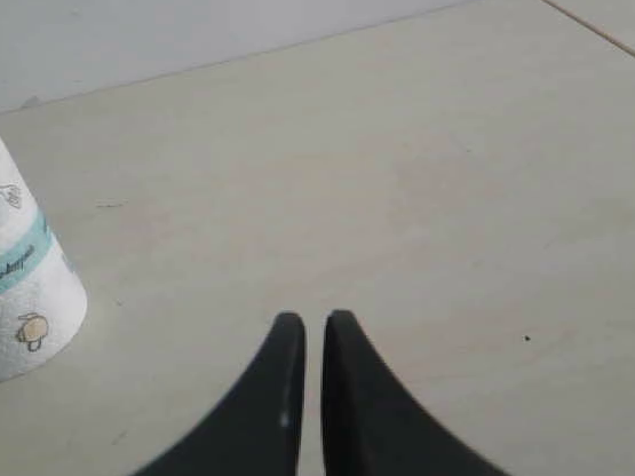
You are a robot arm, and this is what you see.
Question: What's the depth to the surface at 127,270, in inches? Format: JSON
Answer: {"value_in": 16.0}

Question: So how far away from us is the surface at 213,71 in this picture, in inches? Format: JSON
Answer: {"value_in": 25.3}

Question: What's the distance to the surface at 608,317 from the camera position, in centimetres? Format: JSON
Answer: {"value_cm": 30.9}

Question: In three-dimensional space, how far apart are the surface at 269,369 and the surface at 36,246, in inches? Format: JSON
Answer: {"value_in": 11.2}

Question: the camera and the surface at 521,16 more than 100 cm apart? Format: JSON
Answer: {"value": false}

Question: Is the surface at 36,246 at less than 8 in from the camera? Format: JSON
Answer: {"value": false}

